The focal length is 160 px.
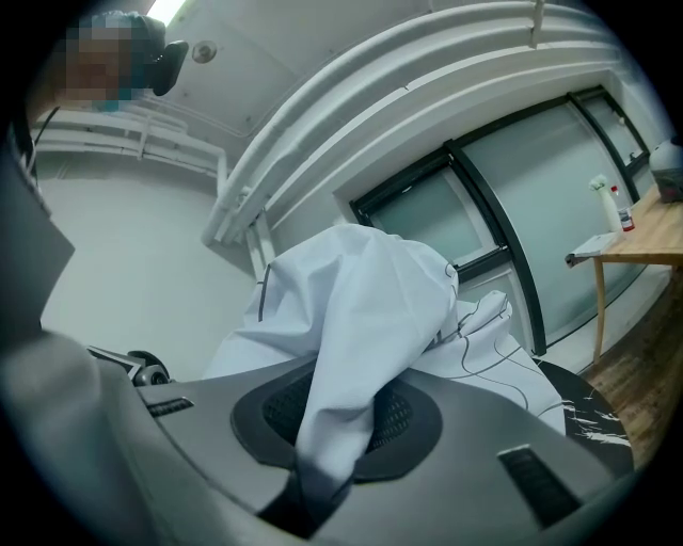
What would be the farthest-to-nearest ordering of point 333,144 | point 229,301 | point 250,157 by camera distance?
point 229,301
point 333,144
point 250,157

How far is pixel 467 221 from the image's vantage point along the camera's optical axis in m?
0.926

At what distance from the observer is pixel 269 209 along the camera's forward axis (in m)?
1.270

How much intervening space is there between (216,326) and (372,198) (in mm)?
1575

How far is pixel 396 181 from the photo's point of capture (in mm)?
1086

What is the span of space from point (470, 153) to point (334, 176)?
103.2cm

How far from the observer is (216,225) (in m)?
1.068

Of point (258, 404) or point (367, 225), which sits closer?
point (258, 404)

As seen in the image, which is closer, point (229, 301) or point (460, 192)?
point (460, 192)

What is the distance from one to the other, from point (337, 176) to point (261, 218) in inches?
27.61

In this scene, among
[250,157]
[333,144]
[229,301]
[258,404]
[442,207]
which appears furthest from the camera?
[229,301]

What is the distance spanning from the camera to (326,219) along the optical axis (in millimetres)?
1110

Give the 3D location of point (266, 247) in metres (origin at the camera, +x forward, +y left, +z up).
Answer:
(1.176, 0.582, 0.192)

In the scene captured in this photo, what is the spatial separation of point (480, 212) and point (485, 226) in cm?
10.0

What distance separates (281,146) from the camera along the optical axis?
4.203 feet

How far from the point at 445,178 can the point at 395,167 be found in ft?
1.256

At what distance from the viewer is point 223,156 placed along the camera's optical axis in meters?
1.083

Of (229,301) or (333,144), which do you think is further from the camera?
(229,301)

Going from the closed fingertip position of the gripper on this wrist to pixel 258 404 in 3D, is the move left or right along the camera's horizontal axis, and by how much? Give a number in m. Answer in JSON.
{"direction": "left", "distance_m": 0.025}

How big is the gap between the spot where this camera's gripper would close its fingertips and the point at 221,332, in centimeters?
137.4

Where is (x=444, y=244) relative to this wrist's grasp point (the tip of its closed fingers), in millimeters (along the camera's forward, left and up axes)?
(920, -743, 252)

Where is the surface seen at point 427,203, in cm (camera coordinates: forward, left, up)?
(105.3, -63.5, 51.4)

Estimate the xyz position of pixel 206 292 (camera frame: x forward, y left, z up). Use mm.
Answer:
(1066, 1080, -161)

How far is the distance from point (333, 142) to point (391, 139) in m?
0.372

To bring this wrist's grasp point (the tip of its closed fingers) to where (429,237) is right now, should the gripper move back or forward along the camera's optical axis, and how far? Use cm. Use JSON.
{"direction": "forward", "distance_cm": 96.7}

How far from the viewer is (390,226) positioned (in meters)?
1.211

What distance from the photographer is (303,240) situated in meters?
1.236
